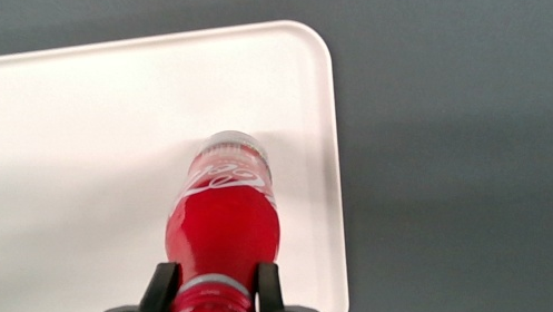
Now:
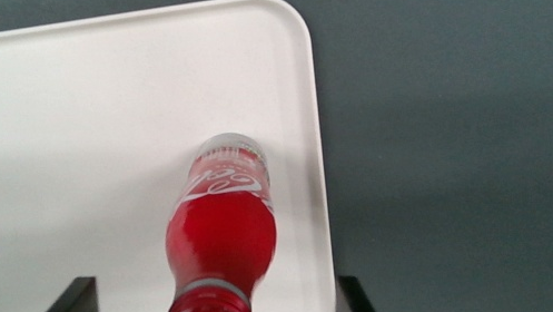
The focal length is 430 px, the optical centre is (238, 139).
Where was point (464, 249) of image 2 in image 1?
[464, 248]
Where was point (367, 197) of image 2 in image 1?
[377, 198]
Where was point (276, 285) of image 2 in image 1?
[294, 274]
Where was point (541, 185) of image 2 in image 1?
[534, 193]
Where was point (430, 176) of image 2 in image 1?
[433, 181]
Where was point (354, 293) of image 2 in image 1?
on the gripper
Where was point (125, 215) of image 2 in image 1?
[164, 206]
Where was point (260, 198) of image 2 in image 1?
moved
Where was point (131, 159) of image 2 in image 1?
[172, 158]
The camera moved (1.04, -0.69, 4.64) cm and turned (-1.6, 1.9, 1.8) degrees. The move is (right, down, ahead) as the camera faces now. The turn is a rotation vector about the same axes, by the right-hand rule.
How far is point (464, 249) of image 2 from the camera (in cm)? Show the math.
Same point in image 1: (464, 248)
Lens distortion: small
Without the rotation = (464, 248) rotated by (1.6, -1.9, -1.8) degrees = (448, 227)
Parallax in y = 227 - 249 = -22 px
Pixels from centre = 227 - 139 = 88 px
Depth = (focal length · move down - pixels from centre · move ahead) / parallax = (430 · (-0.69) - 88 · 4.64) / (-22) = (-296.7 - 408.32) / (-22) = -705.02 / (-22) = 32.0 cm
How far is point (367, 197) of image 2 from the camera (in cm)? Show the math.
Same point in image 1: (377, 198)
Lens distortion: small
Without the rotation = (377, 198) rotated by (1.6, -1.9, -1.8) degrees = (363, 181)
Parallax in y = 181 - 197 = -16 px
Pixels from centre = 181 - 139 = 42 px
Depth = (focal length · move down - pixels from centre · move ahead) / parallax = (430 · (-0.69) - 42 · 4.64) / (-16) = (-296.7 - 194.88) / (-16) = -491.58 / (-16) = 30.7 cm
